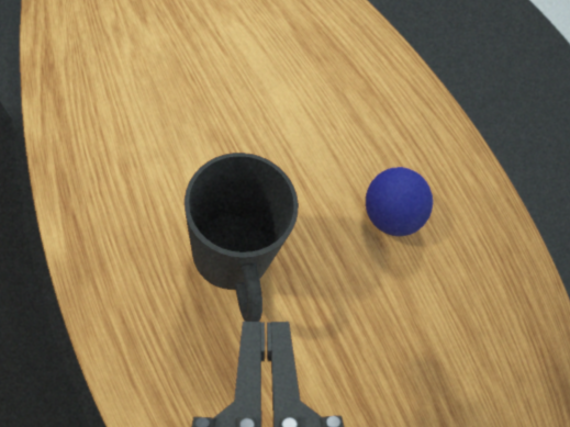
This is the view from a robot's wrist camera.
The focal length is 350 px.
Work out how far the gripper fingertips are from the point at (351, 414).
(A) 102 millimetres (B) 193 millimetres
=> B
whats the distance gripper tips -> the mug
(A) 80 millimetres (B) 181 millimetres (C) 120 millimetres
=> B
Are your fingers closer to the point at (335, 295) or the point at (432, 348)?
(A) the point at (432, 348) (B) the point at (335, 295)
=> B
Checking alignment with the ball: does the arm go left or right?
(A) left (B) right
=> B
Given the gripper's current pointing direction, how far ahead of the fingertips is the ball?
(A) 86 millimetres (B) 150 millimetres (C) 28 millimetres (D) 49 millimetres
=> B
